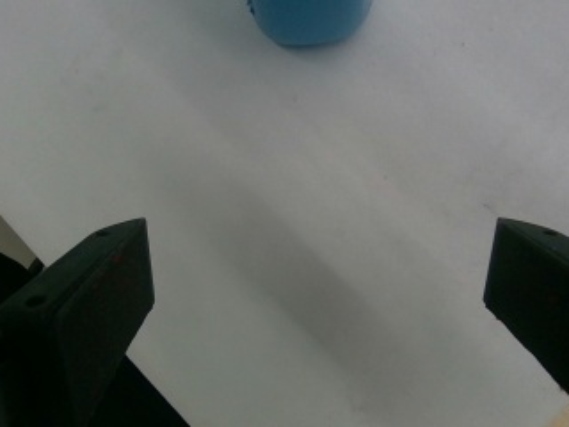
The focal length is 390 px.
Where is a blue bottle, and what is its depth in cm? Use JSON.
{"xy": [301, 22], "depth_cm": 12.6}
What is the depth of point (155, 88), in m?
0.158
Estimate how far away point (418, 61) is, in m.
0.144
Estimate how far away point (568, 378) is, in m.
0.073
